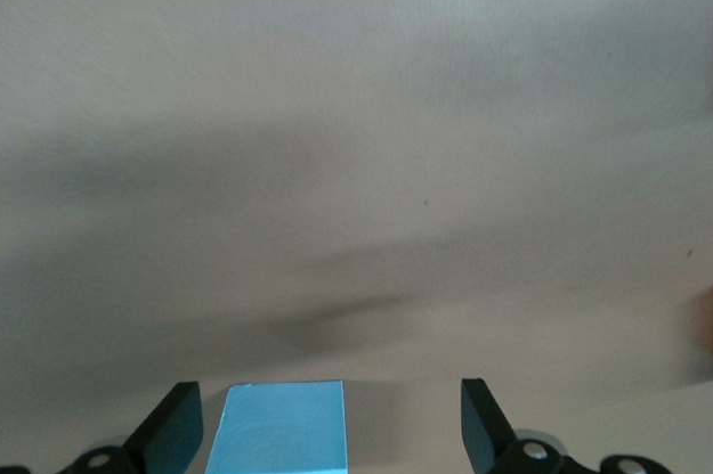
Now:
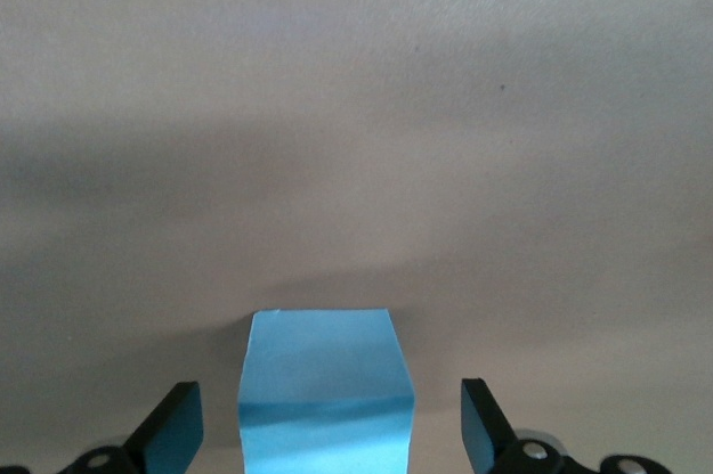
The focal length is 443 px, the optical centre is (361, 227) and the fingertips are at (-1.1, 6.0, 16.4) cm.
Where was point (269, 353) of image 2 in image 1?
[237, 429]
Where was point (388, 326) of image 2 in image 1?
[337, 399]
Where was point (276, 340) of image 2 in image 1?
[245, 414]
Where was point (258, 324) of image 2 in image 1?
[231, 398]
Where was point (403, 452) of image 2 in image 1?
out of view
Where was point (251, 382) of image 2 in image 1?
[219, 457]
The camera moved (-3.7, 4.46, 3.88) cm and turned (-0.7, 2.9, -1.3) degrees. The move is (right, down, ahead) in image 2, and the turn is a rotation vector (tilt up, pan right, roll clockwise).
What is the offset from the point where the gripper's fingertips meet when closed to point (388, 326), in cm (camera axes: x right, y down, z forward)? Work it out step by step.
Same point in image 1: (337, 399)
Lens distortion: small
With the camera's turn undone = (337, 399) rotated by (0.7, -2.9, 1.3) degrees = (311, 393)
Parallax in x = 311 - 388 = -77 px
Pixels from centre = 311 - 361 = -50 px
Depth = (focal length · move right - pixels from centre · move ahead) / parallax = (443 · (-3.7) - (-50) · 3.88) / (-77) = (-1639.1 - (-194)) / (-77) = -1445.1 / (-77) = 18.8 cm
Right of the camera = (x - centre x) · depth / focal length = (388 - 361) · 18.8 / 443 = 1.1 cm
Down from the camera = (y - centre y) · depth / focal length = (326 - 227) · 18.8 / 443 = 4.2 cm
Offset = (right, down, depth) - fingertips = (1.1, 4.2, 18.8) - (-1.1, 6.0, 16.4) = (2.2, -1.8, 2.4) cm
Would the fingertips close on that exact spot? no
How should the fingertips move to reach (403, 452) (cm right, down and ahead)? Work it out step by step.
Same point in image 1: out of view, so can't triangulate
Estimated depth ≈ 15.3 cm
Right of the camera = (x - centre x) · depth / focal length = (403 - 361) · 15.3 / 443 = 1.5 cm
Down from the camera = (y - centre y) · depth / focal length = (452 - 227) · 15.3 / 443 = 7.8 cm
Offset = (right, down, depth) - fingertips = (1.5, 7.8, 15.3) - (-1.1, 6.0, 16.4) = (2.6, 1.8, -1.1) cm
Would the fingertips close on that exact spot? maybe
